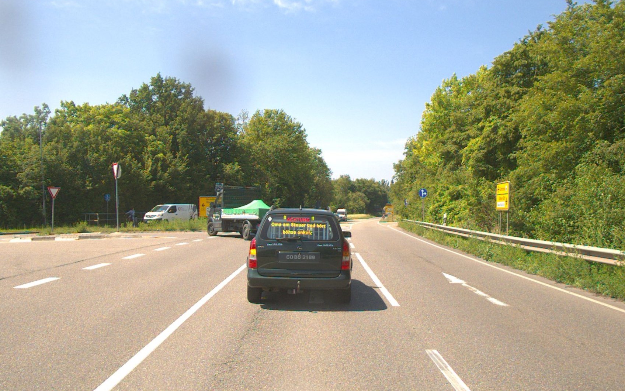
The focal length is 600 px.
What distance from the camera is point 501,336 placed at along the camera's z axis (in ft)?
23.5

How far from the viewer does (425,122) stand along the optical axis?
48765 millimetres

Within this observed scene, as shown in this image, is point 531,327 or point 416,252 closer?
point 531,327

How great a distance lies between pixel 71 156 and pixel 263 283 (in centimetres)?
4613

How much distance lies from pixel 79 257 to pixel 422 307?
36.3ft

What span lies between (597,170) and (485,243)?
4.30 metres

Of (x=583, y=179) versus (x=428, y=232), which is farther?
(x=428, y=232)

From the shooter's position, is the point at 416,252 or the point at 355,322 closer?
the point at 355,322

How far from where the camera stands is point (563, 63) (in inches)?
811

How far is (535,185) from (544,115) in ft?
8.19

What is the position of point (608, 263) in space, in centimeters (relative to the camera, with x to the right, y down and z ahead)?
(582, 126, 1162)

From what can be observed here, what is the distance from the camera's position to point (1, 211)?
1762 inches

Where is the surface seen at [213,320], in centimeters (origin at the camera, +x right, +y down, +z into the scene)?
(-131, 157, 787)

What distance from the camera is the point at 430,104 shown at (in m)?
48.8

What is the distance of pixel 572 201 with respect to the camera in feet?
58.7

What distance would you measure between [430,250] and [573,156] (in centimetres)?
569

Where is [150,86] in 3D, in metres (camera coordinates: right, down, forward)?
(-18.11, -11.55, 66.91)

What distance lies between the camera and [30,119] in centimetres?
5368

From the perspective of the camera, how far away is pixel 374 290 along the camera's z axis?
35.8 ft

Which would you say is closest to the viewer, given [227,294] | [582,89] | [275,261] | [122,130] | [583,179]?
[275,261]

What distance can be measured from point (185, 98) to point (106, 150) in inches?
672

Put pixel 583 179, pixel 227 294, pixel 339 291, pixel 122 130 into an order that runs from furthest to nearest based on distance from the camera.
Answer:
pixel 122 130 → pixel 583 179 → pixel 227 294 → pixel 339 291

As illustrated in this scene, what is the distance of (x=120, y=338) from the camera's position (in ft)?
22.2
